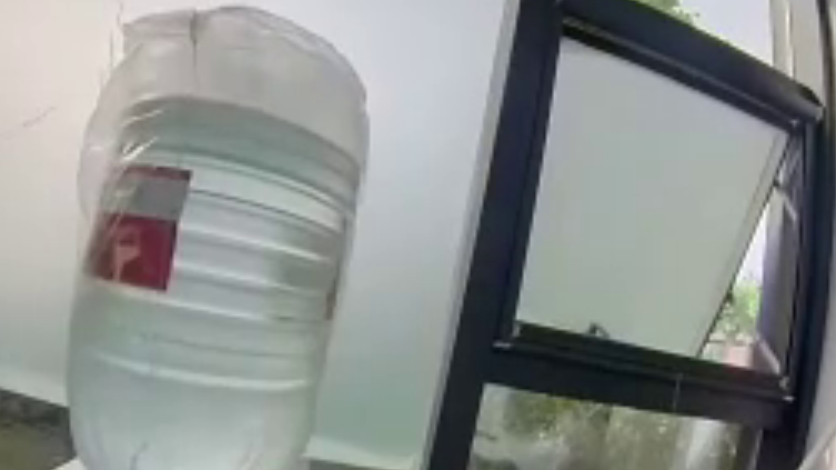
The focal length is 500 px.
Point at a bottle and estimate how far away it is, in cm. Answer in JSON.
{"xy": [211, 271], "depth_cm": 37.7}
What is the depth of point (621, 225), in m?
1.11
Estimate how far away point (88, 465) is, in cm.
37.5
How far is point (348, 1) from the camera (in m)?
1.01
